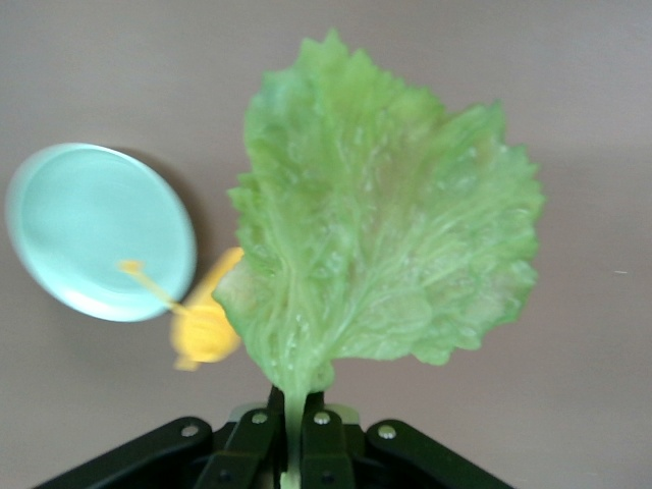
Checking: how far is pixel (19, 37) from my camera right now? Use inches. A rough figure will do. 15 in, roughly.
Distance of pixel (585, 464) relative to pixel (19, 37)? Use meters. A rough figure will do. approx 0.79 m
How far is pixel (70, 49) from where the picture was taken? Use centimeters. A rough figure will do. Depth: 38 cm.
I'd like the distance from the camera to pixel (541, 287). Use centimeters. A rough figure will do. Maybe 42 cm.
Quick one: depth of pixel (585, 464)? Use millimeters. It's about 494 mm away.
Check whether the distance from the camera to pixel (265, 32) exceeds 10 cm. Yes
